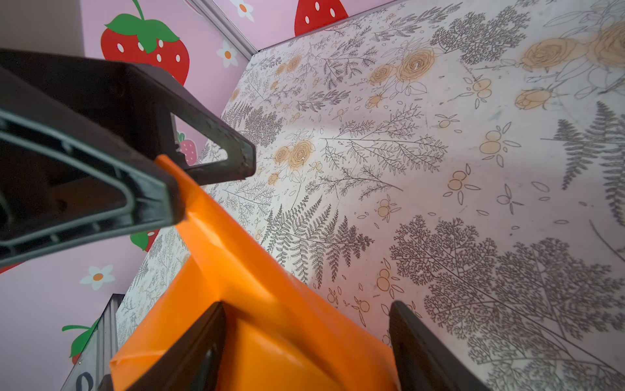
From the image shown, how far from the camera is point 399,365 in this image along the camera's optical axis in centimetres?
8.6

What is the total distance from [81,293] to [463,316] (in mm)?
786

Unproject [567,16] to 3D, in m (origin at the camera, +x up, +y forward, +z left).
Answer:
(0.129, 0.174, -0.206)

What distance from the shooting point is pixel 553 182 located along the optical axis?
144mm

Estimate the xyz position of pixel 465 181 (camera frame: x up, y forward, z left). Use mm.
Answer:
(7, 175, -125)

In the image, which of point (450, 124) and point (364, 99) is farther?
point (364, 99)

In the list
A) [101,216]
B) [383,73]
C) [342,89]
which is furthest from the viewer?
[342,89]

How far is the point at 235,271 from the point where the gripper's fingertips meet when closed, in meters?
0.04

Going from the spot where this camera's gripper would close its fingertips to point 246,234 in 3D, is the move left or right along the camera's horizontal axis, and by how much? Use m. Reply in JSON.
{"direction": "left", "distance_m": 0.023}

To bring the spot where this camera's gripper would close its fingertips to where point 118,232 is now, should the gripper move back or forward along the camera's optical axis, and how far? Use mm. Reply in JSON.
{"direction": "back", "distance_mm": 22}

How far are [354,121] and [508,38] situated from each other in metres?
0.15

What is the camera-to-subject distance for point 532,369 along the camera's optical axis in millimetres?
121

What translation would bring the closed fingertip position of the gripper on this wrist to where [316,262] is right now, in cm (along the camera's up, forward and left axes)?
(-2.1, 13.9, -0.9)

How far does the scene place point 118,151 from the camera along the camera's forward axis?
6.2 cm

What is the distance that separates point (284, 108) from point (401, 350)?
0.37 meters

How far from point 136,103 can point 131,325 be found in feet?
1.72

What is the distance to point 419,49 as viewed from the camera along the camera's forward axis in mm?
254

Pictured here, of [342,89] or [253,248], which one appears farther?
[342,89]

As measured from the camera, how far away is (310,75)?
0.38m

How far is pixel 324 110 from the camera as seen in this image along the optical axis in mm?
321

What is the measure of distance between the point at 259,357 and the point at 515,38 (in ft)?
0.96

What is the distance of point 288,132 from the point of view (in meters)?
0.36

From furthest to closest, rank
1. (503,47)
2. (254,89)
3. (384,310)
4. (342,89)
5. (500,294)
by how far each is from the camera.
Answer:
(254,89) → (342,89) → (503,47) → (384,310) → (500,294)

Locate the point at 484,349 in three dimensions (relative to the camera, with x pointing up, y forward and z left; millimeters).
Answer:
(-92, 135, -108)

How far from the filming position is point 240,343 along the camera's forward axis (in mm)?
84

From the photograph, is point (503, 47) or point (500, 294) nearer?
point (500, 294)

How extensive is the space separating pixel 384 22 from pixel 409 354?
0.37 m
